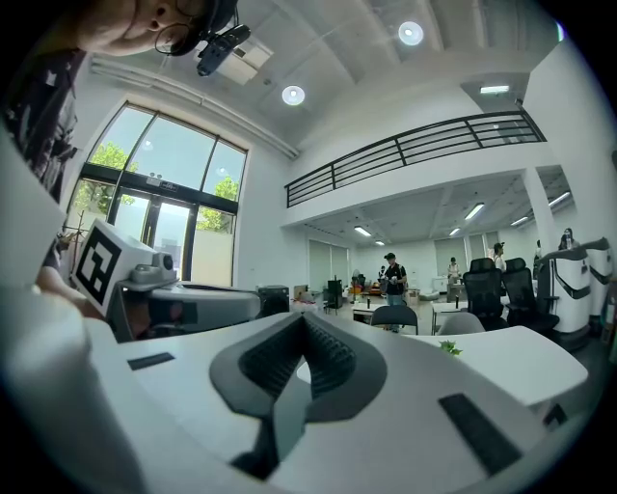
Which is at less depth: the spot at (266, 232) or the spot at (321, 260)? The spot at (266, 232).
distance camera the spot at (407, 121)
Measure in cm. 218 cm.
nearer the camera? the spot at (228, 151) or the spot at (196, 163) The spot at (196, 163).
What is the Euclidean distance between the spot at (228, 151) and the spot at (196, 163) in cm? 97 cm.
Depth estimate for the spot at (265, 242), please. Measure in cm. 358 cm.
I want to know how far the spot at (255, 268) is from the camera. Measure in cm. 327 cm.
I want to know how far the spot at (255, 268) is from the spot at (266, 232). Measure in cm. 97 cm.
